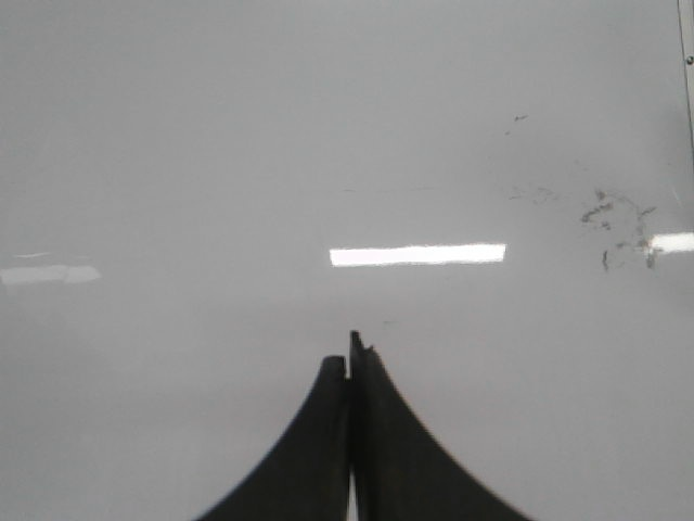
[request] Point to the metal side strip, then give the depth in centimetres.
[reply] [689, 87], 39.3 cm
[request] Report the depth value at the spot at [62, 81]. Reply in plain English.
[reply] The camera sees the spot at [62, 81] at a depth of 42.1 cm.
[request] How far back from the lens is the whiteboard seen at [217, 129]? Reply in plain English.
[reply] The whiteboard seen at [217, 129] has a depth from the camera of 41.0 cm.
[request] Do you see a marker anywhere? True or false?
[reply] False.
[request] the depth at the spot at [241, 296]? Reply in plain English.
[reply] From the lens, the spot at [241, 296] is about 39.5 cm away.
